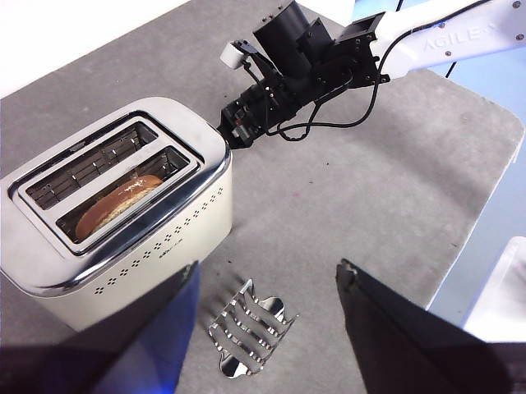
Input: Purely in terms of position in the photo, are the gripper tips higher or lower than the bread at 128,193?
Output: The gripper tips are lower in the photo.
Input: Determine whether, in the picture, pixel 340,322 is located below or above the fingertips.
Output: In the picture, pixel 340,322 is below the fingertips.
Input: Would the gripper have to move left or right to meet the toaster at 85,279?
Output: That's left.
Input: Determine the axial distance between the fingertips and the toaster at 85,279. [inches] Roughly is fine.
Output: Approximately 7 inches.
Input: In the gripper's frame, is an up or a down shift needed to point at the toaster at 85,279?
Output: Move the gripper down.
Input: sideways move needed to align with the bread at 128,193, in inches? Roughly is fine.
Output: About 6 inches left.
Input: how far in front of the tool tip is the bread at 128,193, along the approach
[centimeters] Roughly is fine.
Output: Close to 25 centimeters.
